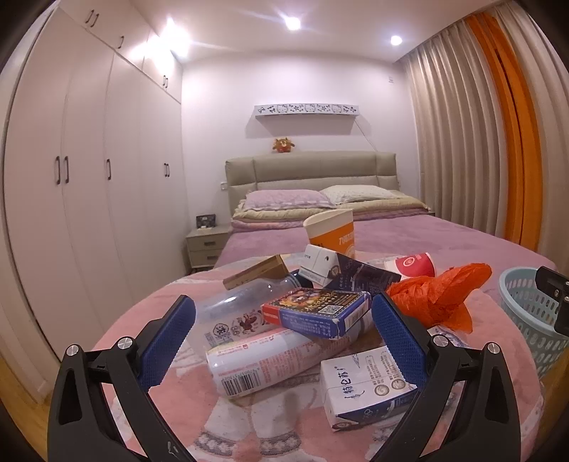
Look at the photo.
Along the viewing direction, how far away is the spot at (148,183)? Measure in feet. No need to be exact. Write numbers in words.
five feet
How far is the spot at (157,103) from where the picture was taken? Measure in feet. No need to be exact. Write numbers in words.
five feet
Give me the depth of the spot at (299,137). Measure in feet. No need to be exact. Write numbers in words.
seven feet
Between the spot at (452,284) and the spot at (194,200), which is at greater depth?
the spot at (194,200)
In this picture, how far from the camera is the spot at (180,161)? Measure in feet. No need to be exact. Write numbers in words.
seven feet
